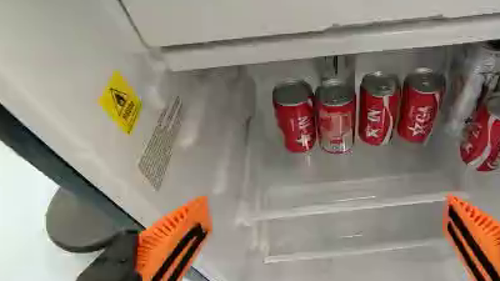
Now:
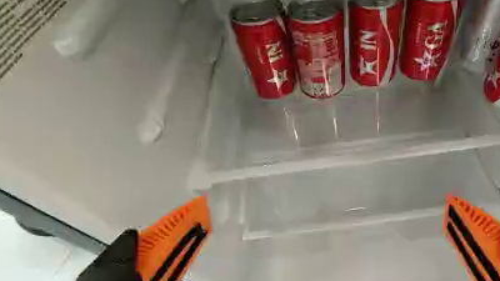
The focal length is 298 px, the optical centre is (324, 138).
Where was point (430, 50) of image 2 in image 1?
[420, 123]
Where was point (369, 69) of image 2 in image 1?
[373, 133]
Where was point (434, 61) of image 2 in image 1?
[423, 130]
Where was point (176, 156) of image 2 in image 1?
[229, 201]
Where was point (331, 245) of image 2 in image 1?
[333, 268]
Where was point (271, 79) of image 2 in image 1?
[299, 139]
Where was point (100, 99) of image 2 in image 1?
[198, 170]
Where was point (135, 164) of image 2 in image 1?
[211, 211]
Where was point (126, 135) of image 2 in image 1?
[207, 191]
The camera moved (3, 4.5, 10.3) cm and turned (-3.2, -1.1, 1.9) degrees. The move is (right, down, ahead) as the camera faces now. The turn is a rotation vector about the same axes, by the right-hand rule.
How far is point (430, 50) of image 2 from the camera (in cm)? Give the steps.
Same point in image 1: (420, 123)
Lens distortion: small
With the camera's turn undone = (420, 123) rotated by (3.2, 1.1, -1.9) degrees = (426, 103)
Parallax in y = 103 - 50 = 53 px
Pixels from centre = 103 - 138 = -35 px
Depth = (focal length * move down - pixels from centre * move ahead) / parallax = (298 * 4.5 - (-35) * 10.3) / 53 = (1341 - (-360.5)) / 53 = 1701.5 / 53 = 32.1 cm
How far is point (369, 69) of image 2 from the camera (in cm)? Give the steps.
Same point in image 1: (373, 133)
Lens distortion: small
With the camera's turn undone = (373, 133) rotated by (3.2, 1.1, -1.9) degrees = (379, 115)
Parallax in y = 115 - 69 = 46 px
Pixels from centre = 115 - 138 = -23 px
Depth = (focal length * move down - pixels from centre * move ahead) / parallax = (298 * 4.5 - (-23) * 10.3) / 46 = (1341 - (-236.9)) / 46 = 1577.9 / 46 = 34.3 cm
